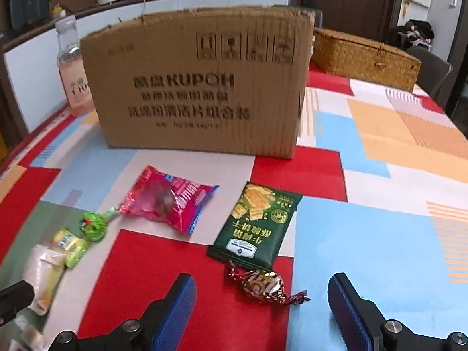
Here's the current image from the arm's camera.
With fingers that open to 10 cm, is the dark green packet near (250, 238) too wide for the gripper to close around it? Return JSON.
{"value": false}

Where is the wicker box near (339, 53) vertically in the frame compared to the pink packet near (159, 196), up or down? Return JSON.
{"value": "up"}

Moving the dark green packet near (250, 238) horizontally to reach the wicker box near (339, 53): right or left? Return JSON.
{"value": "right"}

Down or up in the picture: which way must the wicker box near (339, 53) go to end up at the dark green packet near (250, 238)? Return JSON.
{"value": "down"}

To end up at the pink packet near (159, 196), should the dark green packet near (250, 238) be nudged left or right? Return JSON.
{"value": "left"}

From the camera's point of view, does the dark green packet near (250, 238) need to move closer or farther to get to the wicker box near (339, 53)? Return JSON.
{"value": "farther"}

When the wicker box near (339, 53) is the comparison point, does the pink packet near (159, 196) sit farther from the camera or closer to it? Return JSON.
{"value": "closer"}

